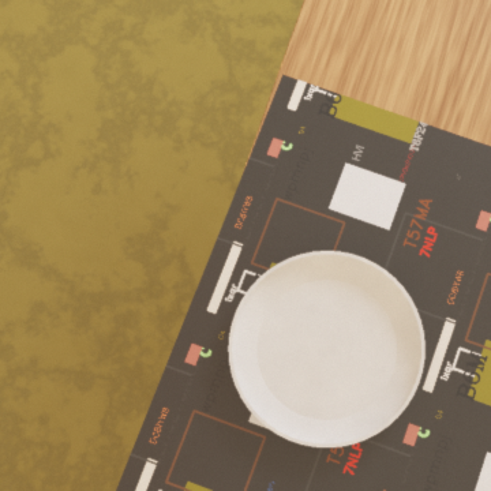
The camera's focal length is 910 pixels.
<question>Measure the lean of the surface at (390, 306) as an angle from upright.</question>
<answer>69 deg</answer>
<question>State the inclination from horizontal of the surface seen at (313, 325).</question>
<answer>0 deg</answer>
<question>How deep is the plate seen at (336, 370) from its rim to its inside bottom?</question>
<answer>0.021 m</answer>
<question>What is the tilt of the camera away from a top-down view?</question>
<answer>13 deg</answer>
